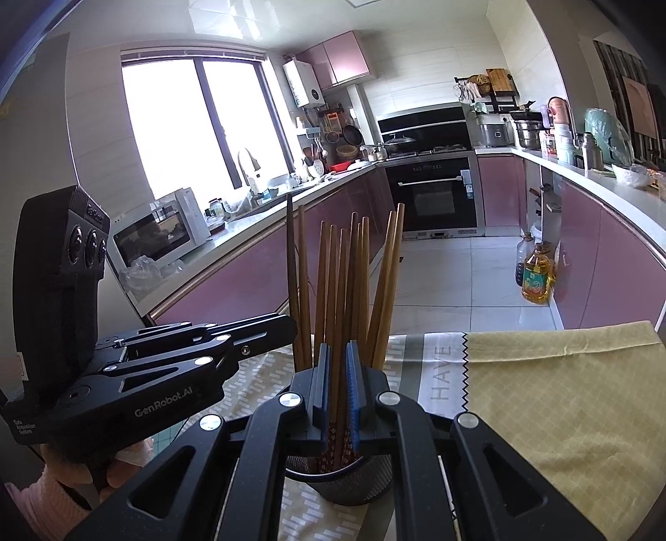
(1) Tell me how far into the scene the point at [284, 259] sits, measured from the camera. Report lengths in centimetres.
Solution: 111.1 cm, roughly.
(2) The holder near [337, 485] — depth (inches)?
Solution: About 5.1 in.
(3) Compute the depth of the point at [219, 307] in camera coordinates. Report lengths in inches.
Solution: Somewhere near 32.1 in.
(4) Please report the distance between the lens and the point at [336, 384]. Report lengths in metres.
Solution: It's roughly 0.170 m from the lens.
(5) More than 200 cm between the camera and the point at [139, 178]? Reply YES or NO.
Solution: NO
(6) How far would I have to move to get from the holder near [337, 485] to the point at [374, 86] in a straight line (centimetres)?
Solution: About 299.4 cm apart.
